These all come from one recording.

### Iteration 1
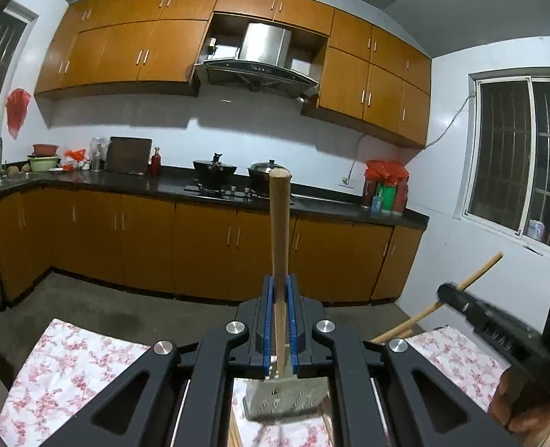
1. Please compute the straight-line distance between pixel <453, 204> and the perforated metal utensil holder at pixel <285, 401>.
Approximately 187 centimeters
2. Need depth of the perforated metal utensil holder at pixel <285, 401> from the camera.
Approximately 29 centimeters

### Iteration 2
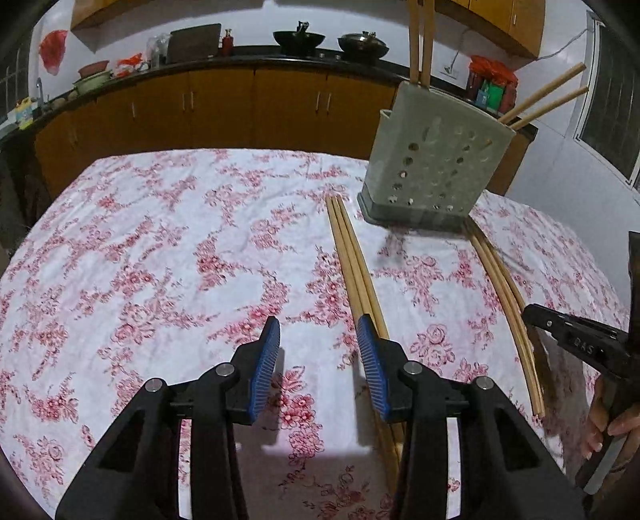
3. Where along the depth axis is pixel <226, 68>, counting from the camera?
Approximately 93 centimeters
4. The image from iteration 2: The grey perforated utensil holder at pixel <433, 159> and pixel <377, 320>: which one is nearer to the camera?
Pixel <377, 320>
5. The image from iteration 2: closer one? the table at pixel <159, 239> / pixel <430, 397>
Pixel <430, 397>

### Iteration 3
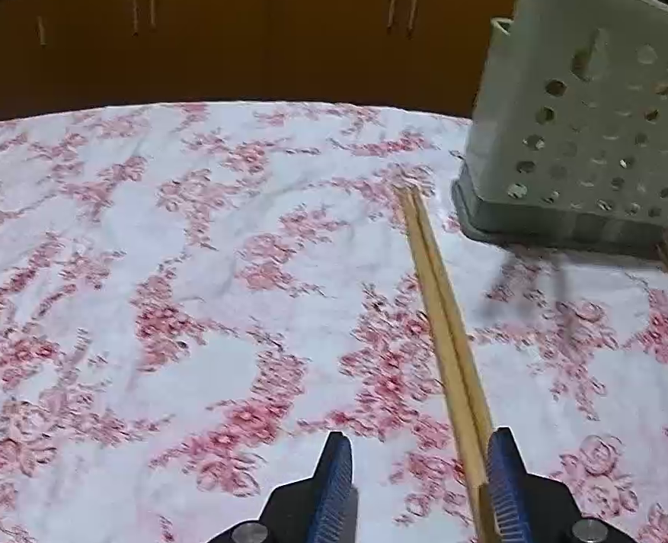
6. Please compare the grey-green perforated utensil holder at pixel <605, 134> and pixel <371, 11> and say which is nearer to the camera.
The grey-green perforated utensil holder at pixel <605, 134>
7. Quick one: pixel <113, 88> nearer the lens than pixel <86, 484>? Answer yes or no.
No
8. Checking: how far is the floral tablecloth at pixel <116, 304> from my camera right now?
Approximately 19 centimeters
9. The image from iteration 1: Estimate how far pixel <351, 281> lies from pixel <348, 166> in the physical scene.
Approximately 105 centimeters

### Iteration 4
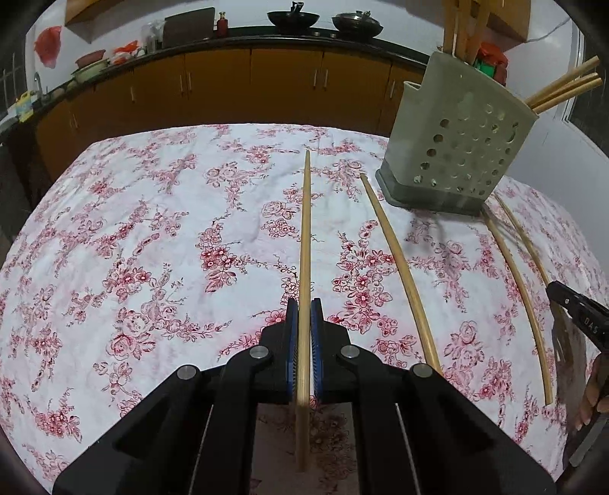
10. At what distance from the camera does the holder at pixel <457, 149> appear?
Approximately 15 centimeters
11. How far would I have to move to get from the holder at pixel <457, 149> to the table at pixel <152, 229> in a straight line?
Approximately 26 centimeters
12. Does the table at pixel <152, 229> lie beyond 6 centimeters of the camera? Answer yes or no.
Yes

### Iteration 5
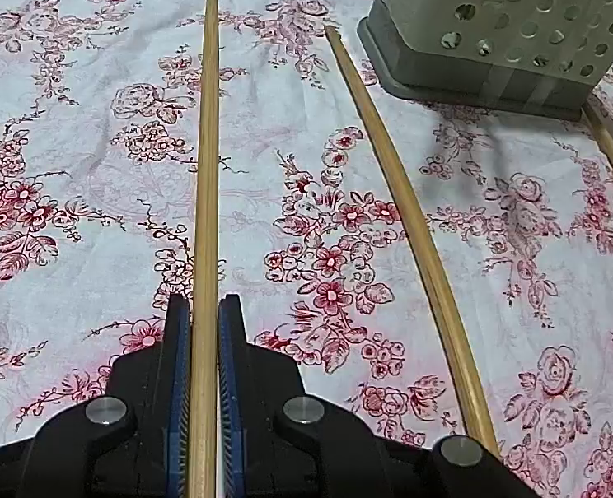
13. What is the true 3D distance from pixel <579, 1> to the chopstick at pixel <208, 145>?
Approximately 17 centimeters
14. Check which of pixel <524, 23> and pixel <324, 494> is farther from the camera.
Pixel <524, 23>
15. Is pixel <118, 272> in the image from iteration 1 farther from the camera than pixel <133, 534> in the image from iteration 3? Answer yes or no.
Yes

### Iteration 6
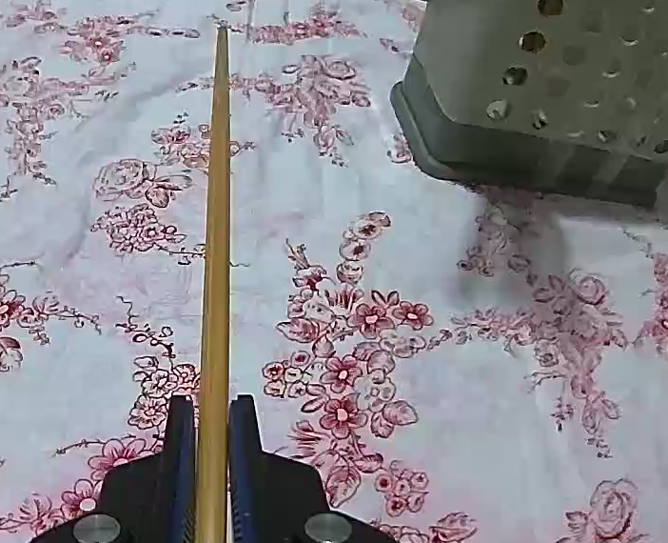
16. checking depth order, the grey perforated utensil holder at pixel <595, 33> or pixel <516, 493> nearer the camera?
Pixel <516, 493>
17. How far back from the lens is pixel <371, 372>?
Approximately 15 centimeters
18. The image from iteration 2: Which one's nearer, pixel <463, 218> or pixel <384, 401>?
Pixel <384, 401>
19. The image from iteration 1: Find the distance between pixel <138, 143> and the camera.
Approximately 162 centimeters
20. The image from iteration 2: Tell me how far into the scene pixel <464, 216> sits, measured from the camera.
Approximately 25 centimeters
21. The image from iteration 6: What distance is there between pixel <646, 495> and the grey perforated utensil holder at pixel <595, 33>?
Approximately 14 centimeters
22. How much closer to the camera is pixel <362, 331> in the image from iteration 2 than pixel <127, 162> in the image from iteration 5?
4 centimeters
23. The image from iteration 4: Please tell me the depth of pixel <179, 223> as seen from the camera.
Approximately 16 centimeters
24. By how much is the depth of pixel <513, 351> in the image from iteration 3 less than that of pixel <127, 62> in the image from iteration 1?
95 centimeters
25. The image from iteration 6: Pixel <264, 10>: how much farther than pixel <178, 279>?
Approximately 11 centimeters
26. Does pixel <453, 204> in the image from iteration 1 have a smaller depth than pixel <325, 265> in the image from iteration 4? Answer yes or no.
No
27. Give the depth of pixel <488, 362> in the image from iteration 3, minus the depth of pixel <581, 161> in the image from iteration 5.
-5 centimeters
